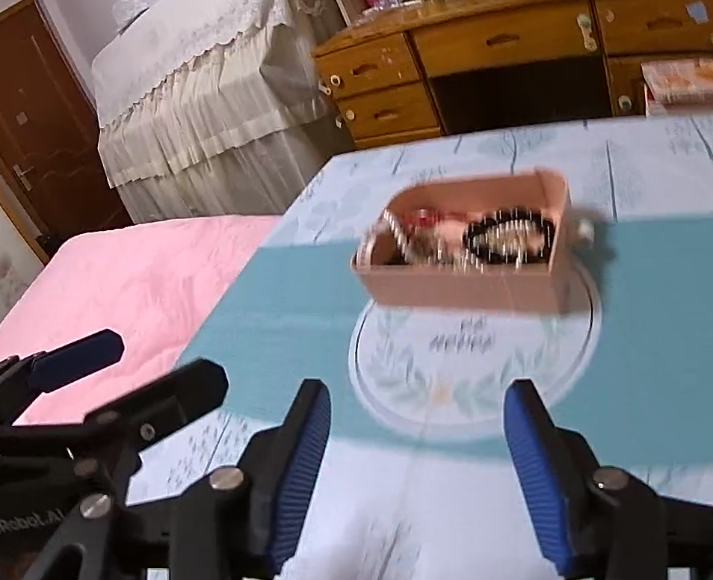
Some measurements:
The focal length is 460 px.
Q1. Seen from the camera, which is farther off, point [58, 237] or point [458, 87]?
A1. point [58, 237]

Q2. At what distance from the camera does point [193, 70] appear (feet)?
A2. 5.0 ft

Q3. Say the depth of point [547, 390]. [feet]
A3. 0.9 ft

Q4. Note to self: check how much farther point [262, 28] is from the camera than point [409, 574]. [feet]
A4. 3.5 ft

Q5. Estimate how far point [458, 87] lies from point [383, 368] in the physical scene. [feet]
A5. 3.9 ft

